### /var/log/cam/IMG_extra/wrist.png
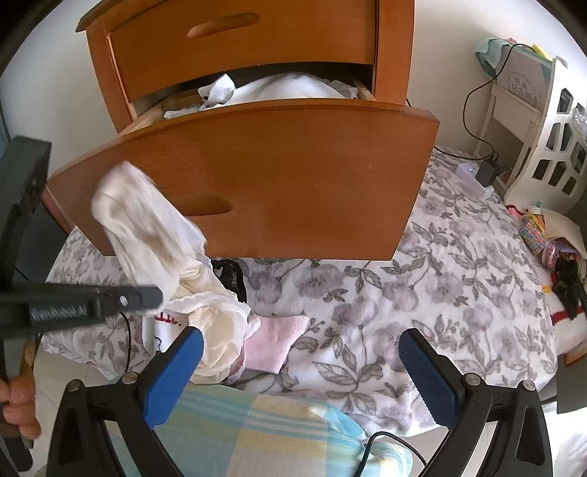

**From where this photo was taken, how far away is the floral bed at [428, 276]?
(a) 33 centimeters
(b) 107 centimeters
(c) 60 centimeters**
a

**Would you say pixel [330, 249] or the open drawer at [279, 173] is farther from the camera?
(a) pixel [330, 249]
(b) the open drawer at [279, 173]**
a

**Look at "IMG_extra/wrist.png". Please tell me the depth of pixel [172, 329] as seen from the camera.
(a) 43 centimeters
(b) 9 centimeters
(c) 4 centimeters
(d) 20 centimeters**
d

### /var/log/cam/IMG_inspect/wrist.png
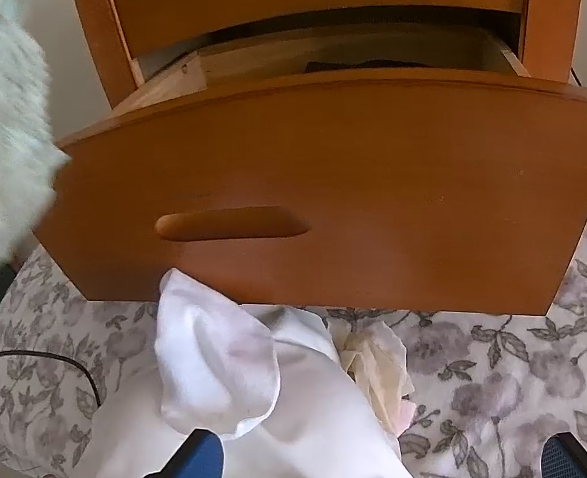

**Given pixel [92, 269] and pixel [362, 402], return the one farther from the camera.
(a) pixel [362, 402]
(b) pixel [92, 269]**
b

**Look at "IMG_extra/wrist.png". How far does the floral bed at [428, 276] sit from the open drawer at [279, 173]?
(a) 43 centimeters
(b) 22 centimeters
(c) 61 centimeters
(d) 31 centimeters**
d

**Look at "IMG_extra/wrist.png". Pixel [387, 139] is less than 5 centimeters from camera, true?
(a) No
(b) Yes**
a

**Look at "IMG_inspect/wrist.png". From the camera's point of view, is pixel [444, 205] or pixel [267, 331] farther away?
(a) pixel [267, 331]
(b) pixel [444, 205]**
a

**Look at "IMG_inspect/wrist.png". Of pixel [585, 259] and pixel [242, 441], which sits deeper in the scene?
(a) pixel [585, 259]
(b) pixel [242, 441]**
a

